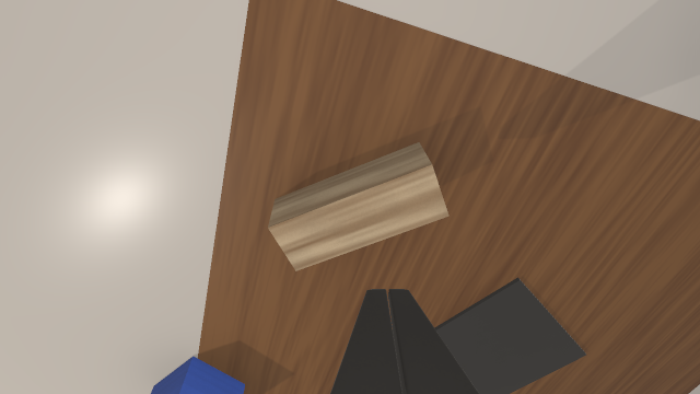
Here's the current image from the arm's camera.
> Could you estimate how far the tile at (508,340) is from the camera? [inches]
9.3 inches.
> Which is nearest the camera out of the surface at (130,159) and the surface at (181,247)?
The surface at (130,159).
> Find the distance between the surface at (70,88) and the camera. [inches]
5.8 inches.
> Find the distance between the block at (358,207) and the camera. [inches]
6.1 inches.
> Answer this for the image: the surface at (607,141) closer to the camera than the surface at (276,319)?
Yes.
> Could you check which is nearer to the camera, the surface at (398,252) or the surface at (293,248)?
The surface at (293,248).
